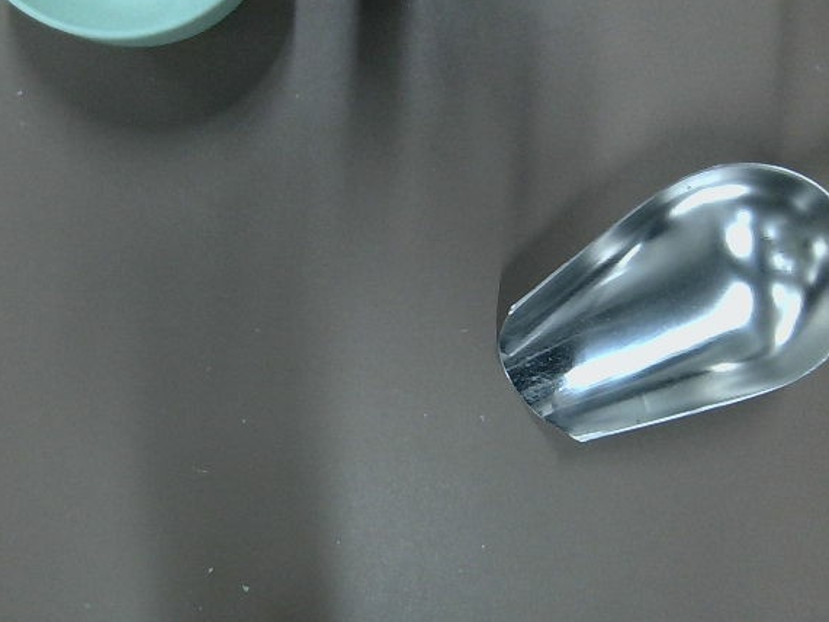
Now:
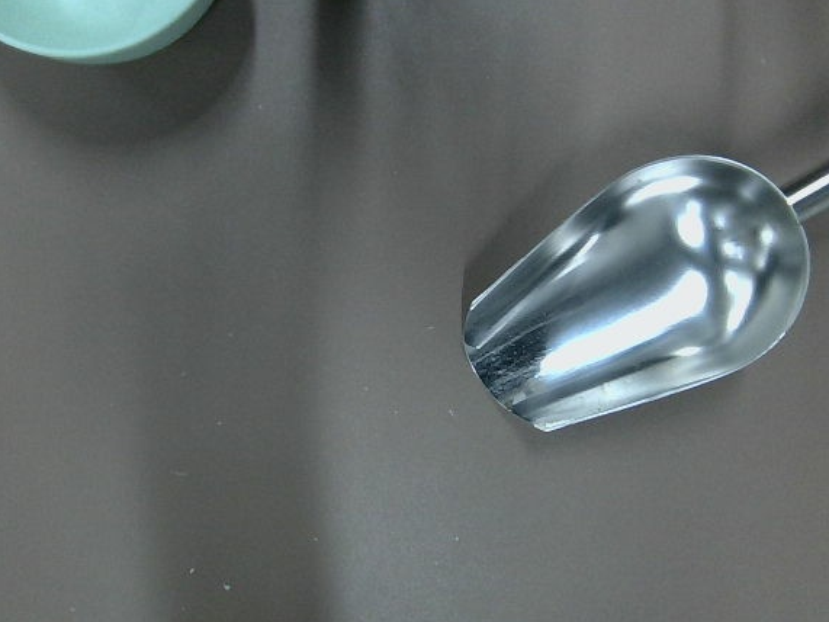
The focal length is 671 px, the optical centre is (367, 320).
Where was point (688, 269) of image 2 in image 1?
[734, 280]
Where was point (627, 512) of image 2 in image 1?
[658, 525]
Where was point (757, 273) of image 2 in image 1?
[806, 287]
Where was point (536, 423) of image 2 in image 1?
[571, 433]
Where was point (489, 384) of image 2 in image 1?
[523, 390]
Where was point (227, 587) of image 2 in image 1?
[245, 588]
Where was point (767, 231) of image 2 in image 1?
[819, 244]
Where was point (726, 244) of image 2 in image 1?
[775, 256]
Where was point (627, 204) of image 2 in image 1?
[674, 212]
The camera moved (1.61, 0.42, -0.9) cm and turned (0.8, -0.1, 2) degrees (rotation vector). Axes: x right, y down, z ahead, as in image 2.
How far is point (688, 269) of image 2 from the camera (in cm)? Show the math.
Same point in image 1: (734, 280)
Lens distortion: small
Without the rotation = (734, 280) rotated by (-0.8, 0.1, -2) degrees = (734, 277)
Disparity in x = 734 − 688 = 46 px
Pixels from centre = 734 − 367 = 367 px
Depth = (focal length × move right − pixels from centre × move ahead) ÷ disparity = (671 × 1.61 − 367 × (-0.9)) ÷ 46 = (1080.31 − (-330.3)) ÷ 46 = 1410.61 ÷ 46 = 30.7 cm
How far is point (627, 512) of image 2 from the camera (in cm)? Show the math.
Same point in image 1: (658, 525)
Lens distortion: small
Without the rotation = (658, 525) rotated by (-0.8, 0.1, -2) degrees = (668, 525)
Disparity in x = 668 − 627 = 41 px
Pixels from centre = 668 − 367 = 301 px
Depth = (focal length × move right − pixels from centre × move ahead) ÷ disparity = (671 × 1.61 − 301 × (-0.9)) ÷ 41 = (1080.31 − (-270.9)) ÷ 41 = 1351.21 ÷ 41 = 33.0 cm
